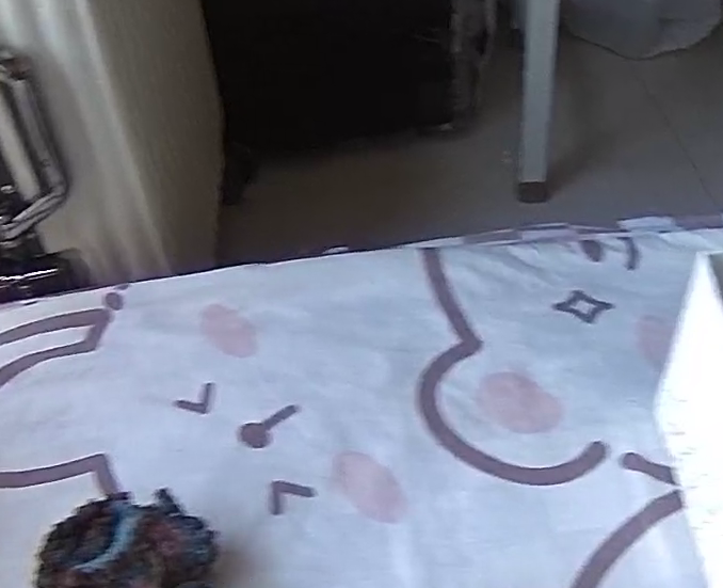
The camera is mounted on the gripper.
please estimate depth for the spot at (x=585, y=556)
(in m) 0.359 metres
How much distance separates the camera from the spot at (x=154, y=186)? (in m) 0.539 metres
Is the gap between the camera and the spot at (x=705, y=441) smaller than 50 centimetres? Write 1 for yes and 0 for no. 1
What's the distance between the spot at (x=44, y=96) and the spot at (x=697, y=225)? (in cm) 44.8 centimetres
